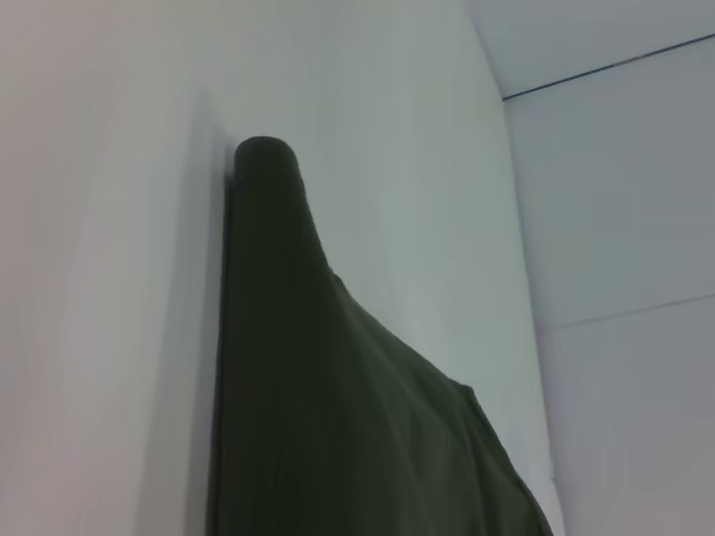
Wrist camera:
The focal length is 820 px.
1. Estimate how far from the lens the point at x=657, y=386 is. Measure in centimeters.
90.4 centimeters.
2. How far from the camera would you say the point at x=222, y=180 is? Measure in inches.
12.6 inches.
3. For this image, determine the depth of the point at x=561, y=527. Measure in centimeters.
86.6 centimeters.
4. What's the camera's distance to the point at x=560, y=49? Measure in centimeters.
111.8 centimeters.
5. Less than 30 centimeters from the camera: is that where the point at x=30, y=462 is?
Yes.
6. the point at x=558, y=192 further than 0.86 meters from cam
Yes.
